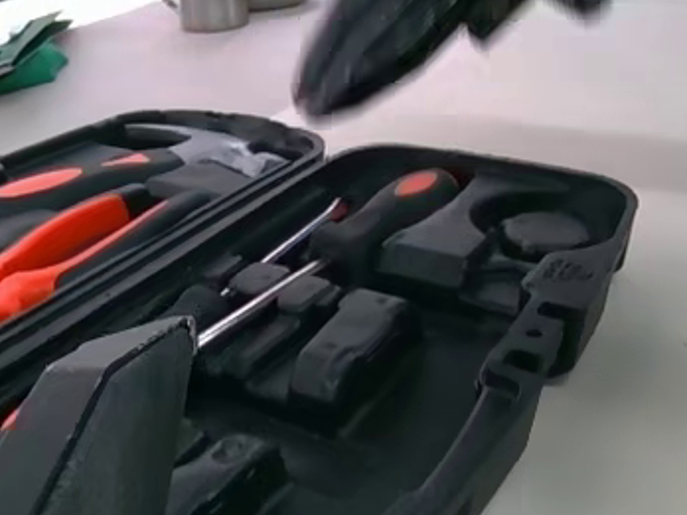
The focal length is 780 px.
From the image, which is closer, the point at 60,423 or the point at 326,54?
the point at 60,423

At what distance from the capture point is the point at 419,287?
27.3 centimetres

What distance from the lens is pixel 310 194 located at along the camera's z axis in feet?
1.115

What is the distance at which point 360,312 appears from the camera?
9.52 inches

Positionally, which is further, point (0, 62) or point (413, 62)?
point (0, 62)

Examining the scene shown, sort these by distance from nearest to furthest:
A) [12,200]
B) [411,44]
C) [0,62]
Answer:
[411,44] < [12,200] < [0,62]

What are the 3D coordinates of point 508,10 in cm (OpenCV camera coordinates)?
(5.8, -8.7, 27.8)

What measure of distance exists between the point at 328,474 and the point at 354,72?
0.422 ft

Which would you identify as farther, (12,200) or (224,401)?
(12,200)

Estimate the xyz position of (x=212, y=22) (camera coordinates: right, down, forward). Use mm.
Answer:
(-124, -222, 762)

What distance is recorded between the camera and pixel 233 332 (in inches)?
9.63

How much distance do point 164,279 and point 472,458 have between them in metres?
0.134

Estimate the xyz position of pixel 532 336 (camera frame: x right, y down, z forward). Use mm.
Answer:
(54, 23, 223)

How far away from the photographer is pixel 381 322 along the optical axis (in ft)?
0.786

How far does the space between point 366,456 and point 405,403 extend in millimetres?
25

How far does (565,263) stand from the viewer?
26.0 cm

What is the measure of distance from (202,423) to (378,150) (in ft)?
0.583

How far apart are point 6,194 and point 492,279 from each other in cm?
21.0

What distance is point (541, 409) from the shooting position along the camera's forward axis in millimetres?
228

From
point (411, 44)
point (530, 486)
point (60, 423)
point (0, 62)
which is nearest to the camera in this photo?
point (60, 423)

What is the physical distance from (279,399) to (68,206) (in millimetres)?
164

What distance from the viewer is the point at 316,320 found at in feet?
0.828

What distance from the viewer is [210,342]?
24.0 cm
